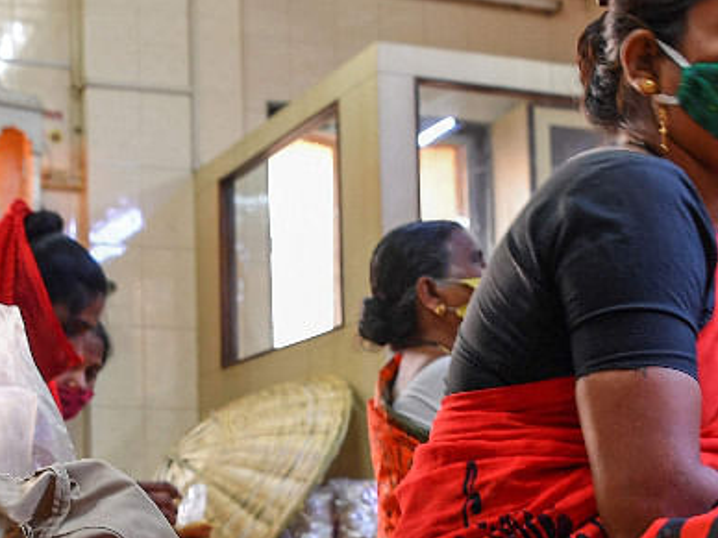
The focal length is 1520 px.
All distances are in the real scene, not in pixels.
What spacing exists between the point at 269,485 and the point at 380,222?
111 cm

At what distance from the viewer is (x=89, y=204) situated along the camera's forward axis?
786cm

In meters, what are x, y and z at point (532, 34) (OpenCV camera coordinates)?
(1.04, -1.40, 9.36)

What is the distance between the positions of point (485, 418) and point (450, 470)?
9 cm

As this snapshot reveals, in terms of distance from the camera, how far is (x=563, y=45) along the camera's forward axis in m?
9.44

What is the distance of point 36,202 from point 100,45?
3.23 ft

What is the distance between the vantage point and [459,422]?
2.09m

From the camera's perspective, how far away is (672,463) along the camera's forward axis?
1.81 meters

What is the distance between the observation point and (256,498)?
5.51 m

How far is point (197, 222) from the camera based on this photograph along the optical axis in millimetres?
8042

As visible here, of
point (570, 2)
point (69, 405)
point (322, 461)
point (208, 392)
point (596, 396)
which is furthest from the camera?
point (570, 2)

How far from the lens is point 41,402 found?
328 cm

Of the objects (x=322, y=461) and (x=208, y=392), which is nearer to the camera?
(x=322, y=461)

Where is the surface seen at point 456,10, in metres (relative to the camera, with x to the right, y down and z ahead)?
(0.57, -1.52, 9.22)

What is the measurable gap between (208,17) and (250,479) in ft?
11.3

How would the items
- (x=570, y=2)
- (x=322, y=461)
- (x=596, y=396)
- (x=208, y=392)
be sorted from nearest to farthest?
(x=596, y=396) < (x=322, y=461) < (x=208, y=392) < (x=570, y=2)

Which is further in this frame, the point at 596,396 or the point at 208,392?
the point at 208,392

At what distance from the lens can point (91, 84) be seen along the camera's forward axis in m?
7.93

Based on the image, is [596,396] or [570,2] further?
[570,2]

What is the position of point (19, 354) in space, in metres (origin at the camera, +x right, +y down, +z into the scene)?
(-0.76, 0.19, 3.42)

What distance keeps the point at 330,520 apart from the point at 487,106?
1.86 metres

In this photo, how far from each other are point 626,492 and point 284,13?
23.2 ft

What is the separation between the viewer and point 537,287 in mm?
2009
